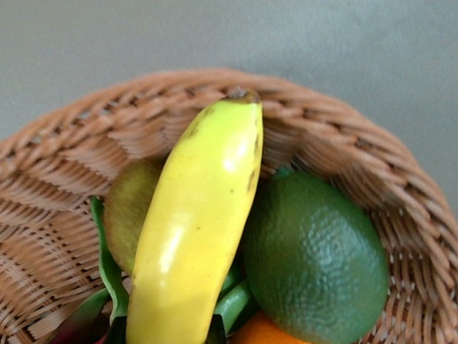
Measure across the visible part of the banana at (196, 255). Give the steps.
Real span ≈ 3.7 cm
Edge pixels: (138, 241), (231, 264)
Span in pixels = √((231 − 138)² + (264 − 241)²) = 96 px
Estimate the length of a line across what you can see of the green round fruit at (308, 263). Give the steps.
Real span ≈ 6.4 cm
Edge pixels: (263, 309), (361, 211)
Span in pixels = √((361 − 263)² + (309 − 211)²) = 139 px
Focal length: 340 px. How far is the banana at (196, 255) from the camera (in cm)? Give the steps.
Depth = focal length × real span / span in pixels = 340 × 3.7 / 96 = 13.1 cm
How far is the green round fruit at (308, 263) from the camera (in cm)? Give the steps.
Depth = focal length × real span / span in pixels = 340 × 6.4 / 139 = 15.7 cm
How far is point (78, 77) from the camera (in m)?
0.202
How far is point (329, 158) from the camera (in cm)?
14.7
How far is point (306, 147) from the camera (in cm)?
14.9
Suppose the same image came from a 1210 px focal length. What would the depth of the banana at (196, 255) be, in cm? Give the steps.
Depth = focal length × real span / span in pixels = 1210 × 3.7 / 96 = 46.6 cm
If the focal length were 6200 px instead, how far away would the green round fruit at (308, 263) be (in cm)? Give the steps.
Depth = focal length × real span / span in pixels = 6200 × 6.4 / 139 = 285.5 cm
